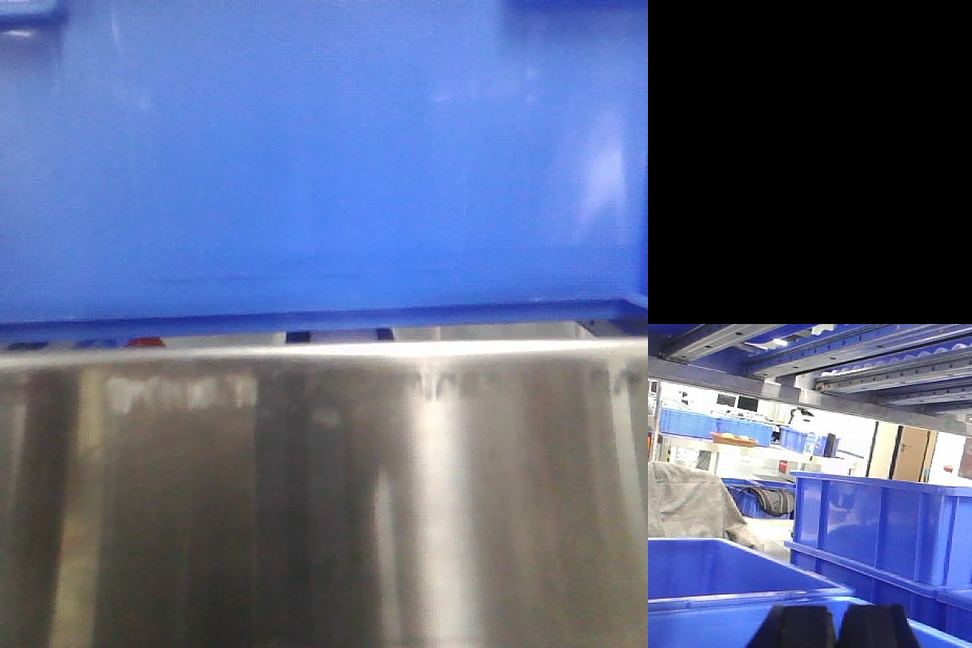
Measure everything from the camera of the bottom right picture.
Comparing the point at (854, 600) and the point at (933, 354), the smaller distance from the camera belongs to the point at (854, 600).
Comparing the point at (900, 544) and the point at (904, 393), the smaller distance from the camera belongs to the point at (900, 544).
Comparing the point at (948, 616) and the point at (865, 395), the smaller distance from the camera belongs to the point at (948, 616).
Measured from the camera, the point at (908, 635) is 10.4 centimetres away.
